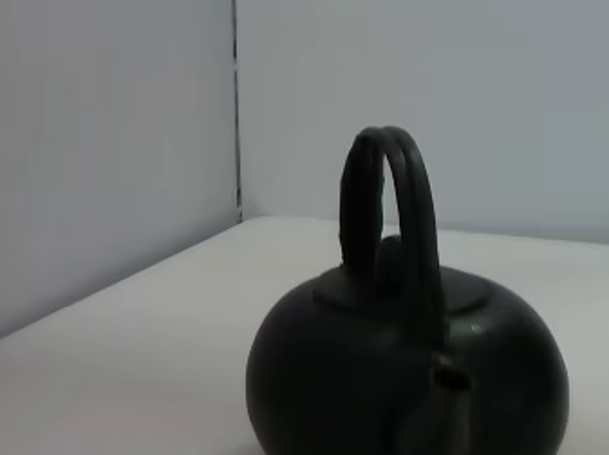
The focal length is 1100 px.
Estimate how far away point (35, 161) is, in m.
0.724
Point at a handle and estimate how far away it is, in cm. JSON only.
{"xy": [364, 179], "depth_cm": 47.9}
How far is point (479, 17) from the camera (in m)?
0.863
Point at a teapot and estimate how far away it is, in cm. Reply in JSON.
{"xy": [407, 380], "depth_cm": 40.8}
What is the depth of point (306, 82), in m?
0.940
